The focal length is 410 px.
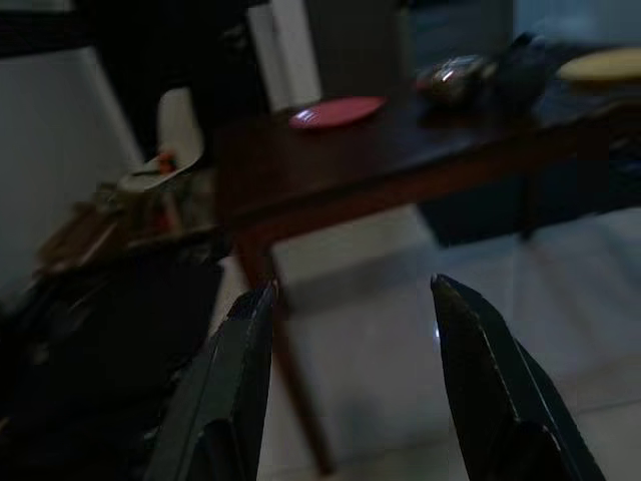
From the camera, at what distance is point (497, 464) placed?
7.5 centimetres

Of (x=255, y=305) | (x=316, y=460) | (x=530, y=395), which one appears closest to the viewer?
(x=530, y=395)

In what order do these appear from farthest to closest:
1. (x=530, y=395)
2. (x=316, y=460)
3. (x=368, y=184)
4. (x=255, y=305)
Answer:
1. (x=316, y=460)
2. (x=368, y=184)
3. (x=255, y=305)
4. (x=530, y=395)

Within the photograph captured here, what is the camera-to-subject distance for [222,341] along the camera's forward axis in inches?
3.20

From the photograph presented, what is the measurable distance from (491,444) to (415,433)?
970mm

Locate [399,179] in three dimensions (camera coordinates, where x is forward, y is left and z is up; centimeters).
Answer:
(57.1, -10.6, 8.5)

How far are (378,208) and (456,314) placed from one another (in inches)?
19.73

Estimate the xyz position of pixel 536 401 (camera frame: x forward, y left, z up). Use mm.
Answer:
(68, -36, -27)

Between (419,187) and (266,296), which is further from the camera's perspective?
(419,187)

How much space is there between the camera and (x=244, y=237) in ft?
1.908

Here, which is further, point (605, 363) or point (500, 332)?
point (605, 363)

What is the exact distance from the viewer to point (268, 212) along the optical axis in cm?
56.6

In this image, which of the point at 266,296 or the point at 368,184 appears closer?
the point at 266,296

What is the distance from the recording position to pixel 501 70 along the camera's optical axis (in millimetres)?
694

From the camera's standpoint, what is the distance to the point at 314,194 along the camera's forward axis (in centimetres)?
57.0

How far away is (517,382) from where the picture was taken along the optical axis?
0.071m

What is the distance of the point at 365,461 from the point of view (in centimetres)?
91.1

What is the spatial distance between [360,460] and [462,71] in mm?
841

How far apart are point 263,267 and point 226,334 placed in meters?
0.532

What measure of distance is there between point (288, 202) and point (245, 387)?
1.637 ft

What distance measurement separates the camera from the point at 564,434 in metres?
0.064

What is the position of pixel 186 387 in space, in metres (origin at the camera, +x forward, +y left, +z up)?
(0.075, 0.025, -0.027)

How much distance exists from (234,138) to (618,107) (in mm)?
739
